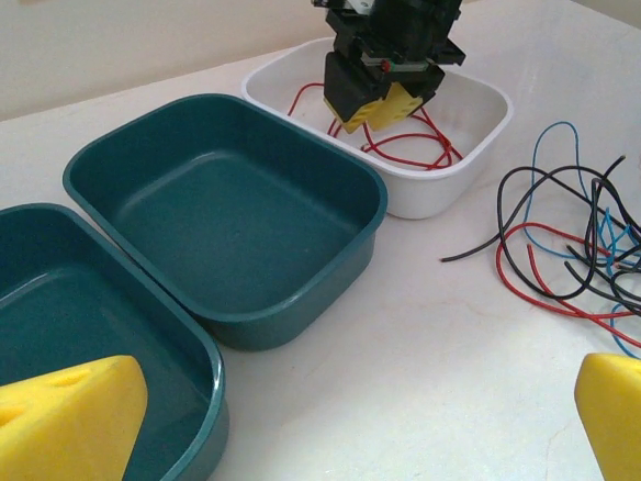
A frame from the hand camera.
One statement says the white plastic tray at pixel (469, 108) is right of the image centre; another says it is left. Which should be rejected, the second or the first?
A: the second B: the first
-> A: the second
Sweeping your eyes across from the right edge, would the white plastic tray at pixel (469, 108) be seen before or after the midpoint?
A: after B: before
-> B: before
